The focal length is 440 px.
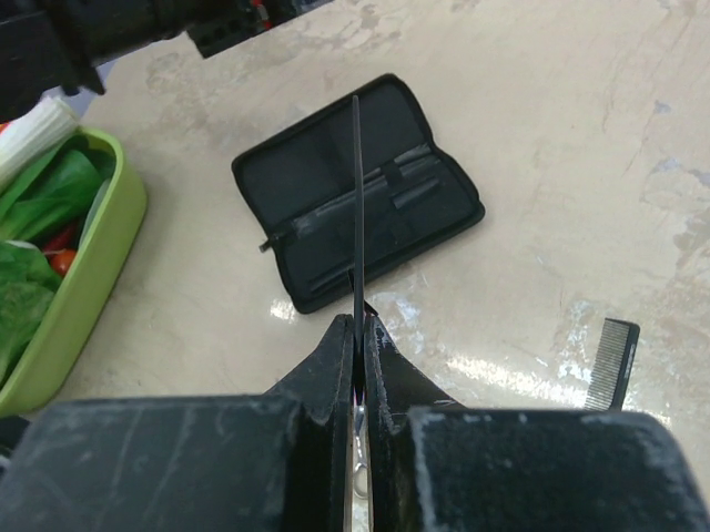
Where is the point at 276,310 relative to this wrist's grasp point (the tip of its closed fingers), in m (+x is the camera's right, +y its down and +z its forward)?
(-0.092, 0.023, 0.321)

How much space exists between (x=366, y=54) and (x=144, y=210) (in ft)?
1.147

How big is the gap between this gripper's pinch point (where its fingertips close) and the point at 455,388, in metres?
0.281

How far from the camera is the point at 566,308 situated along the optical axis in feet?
1.327

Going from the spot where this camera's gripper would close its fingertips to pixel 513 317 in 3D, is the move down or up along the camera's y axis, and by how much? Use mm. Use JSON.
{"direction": "down", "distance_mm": 24}

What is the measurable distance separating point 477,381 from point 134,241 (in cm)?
44.4

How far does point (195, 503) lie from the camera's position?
0.029 meters

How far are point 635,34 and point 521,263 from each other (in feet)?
1.009

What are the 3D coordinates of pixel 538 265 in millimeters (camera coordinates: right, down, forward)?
(170, -7, 424)

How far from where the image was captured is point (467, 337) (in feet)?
1.364

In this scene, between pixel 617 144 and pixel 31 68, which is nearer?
pixel 31 68

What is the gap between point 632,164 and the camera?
17.21 inches

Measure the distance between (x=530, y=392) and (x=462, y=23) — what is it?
0.456 meters

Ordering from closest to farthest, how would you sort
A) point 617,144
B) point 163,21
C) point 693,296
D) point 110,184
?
point 163,21
point 693,296
point 617,144
point 110,184

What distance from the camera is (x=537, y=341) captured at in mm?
400

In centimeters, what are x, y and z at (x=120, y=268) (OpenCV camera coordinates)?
(-29.8, -0.5, 52.9)

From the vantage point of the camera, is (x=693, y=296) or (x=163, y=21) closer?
(x=163, y=21)

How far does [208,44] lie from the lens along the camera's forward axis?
0.342m

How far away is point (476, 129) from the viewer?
0.492m

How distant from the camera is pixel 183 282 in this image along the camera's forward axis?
51.1cm

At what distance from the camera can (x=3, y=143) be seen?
47.0 centimetres

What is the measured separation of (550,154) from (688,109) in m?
0.143

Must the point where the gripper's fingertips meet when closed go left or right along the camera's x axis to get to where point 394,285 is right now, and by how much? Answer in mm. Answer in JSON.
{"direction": "right", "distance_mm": 33}

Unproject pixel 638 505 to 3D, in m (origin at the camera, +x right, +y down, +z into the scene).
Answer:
(0.019, 0.016, 0.029)

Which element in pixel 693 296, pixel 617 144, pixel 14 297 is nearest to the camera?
pixel 693 296

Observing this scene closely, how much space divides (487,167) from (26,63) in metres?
0.397

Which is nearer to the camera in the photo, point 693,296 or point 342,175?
point 693,296
